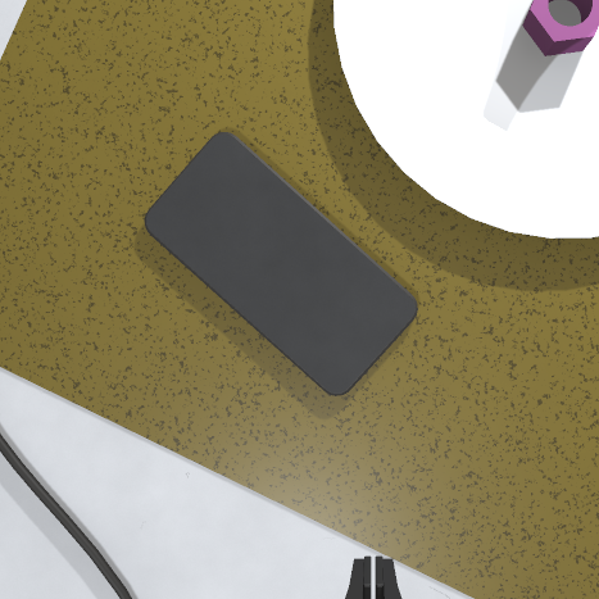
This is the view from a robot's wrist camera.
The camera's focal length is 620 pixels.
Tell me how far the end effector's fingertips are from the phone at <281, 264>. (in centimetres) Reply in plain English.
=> Straight-line range from the fingertips to the phone at <281, 264>: 26.1 centimetres.
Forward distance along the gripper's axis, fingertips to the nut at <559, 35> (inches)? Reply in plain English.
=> The forward distance from the fingertips along the gripper's axis to the nut at <559, 35> is 8.3 inches.
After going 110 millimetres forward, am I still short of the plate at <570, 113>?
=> Yes
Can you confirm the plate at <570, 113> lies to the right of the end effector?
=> Yes
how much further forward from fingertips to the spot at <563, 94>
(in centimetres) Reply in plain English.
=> The approach-axis offset between the TCP and the spot at <563, 94> is 23.3 centimetres.
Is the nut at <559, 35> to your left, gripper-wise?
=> No
